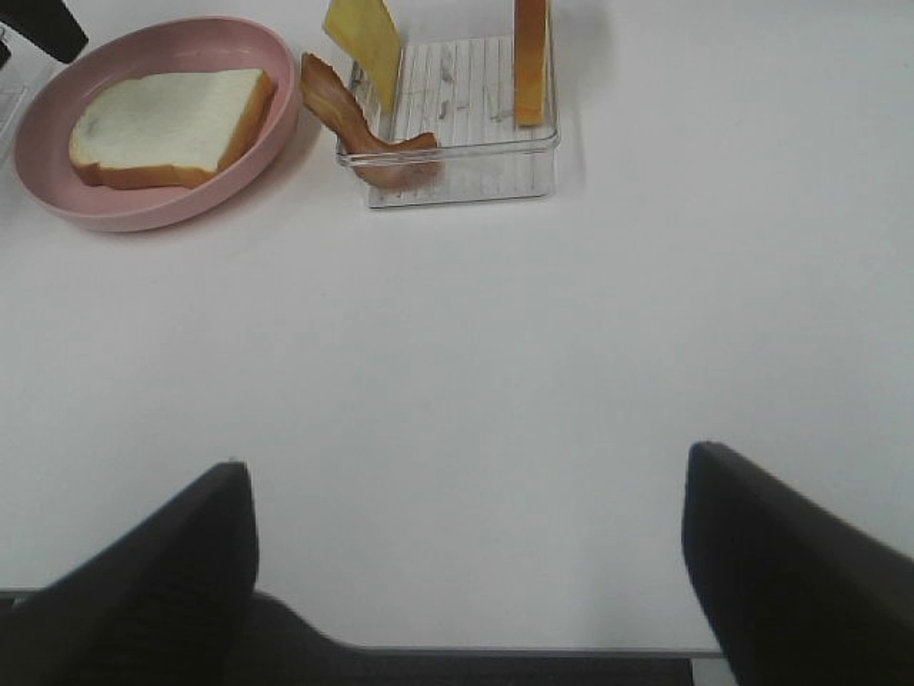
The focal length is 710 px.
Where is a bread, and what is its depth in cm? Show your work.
Position in the image: (160, 129)
Edges: (71, 135), (260, 125)
Size in the image = sqrt((260 - 71)^2 + (135 - 125)^2) = 189 px
Actual size ≈ 13.1 cm
Depth = focal length * actual size / size in the image = 710 * 13.1 / 189 = 49.2 cm
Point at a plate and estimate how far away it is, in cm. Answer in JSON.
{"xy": [204, 43], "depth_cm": 56.8}
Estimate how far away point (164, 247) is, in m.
0.467
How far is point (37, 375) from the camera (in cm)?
42.1
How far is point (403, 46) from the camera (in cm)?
55.6
